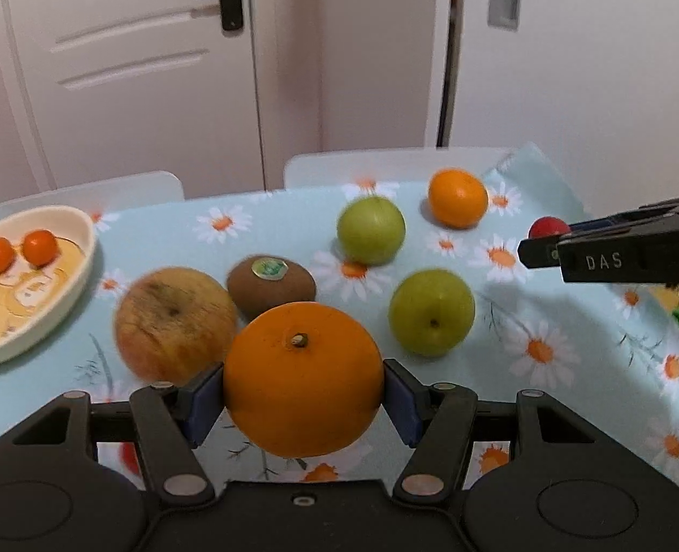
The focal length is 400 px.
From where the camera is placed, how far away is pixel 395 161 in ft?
1.325

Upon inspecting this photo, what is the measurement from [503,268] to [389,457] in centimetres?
19.5

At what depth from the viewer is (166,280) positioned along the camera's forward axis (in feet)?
0.687

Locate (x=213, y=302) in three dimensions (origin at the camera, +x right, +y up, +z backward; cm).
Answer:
(-6.8, -1.5, -21.1)

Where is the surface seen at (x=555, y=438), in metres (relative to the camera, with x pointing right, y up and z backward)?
(0.054, -0.039, -0.083)

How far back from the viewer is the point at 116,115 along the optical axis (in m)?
1.050

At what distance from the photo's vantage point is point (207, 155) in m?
1.224

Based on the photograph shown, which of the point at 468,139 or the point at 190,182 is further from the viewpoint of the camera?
the point at 190,182

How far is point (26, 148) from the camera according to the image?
99.8cm

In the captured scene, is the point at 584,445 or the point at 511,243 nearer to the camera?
the point at 584,445

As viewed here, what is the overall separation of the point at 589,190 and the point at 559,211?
0.324 m

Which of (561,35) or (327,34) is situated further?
(327,34)

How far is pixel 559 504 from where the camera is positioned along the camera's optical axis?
5.2 centimetres

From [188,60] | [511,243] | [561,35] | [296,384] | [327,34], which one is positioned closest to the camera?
[296,384]

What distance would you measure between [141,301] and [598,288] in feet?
1.168

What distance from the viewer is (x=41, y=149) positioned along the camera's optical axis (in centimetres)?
103.4

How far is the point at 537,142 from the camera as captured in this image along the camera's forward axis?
0.505 meters

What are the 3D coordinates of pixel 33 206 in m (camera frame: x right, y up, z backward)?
(-0.324, 0.075, -0.334)

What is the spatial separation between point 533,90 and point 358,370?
0.497 meters

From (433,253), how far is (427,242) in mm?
16

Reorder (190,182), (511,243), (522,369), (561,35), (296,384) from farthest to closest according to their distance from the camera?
(190,182), (561,35), (511,243), (522,369), (296,384)

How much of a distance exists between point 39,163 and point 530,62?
4.648 ft

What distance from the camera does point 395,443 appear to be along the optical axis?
207 mm
